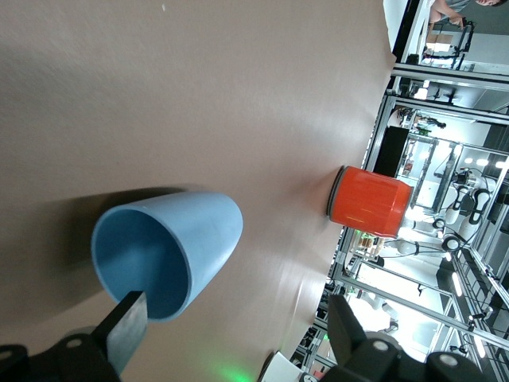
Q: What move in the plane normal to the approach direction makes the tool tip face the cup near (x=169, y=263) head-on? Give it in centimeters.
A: left 5.9 cm and up 0.1 cm
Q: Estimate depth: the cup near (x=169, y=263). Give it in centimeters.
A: around 24.1 cm
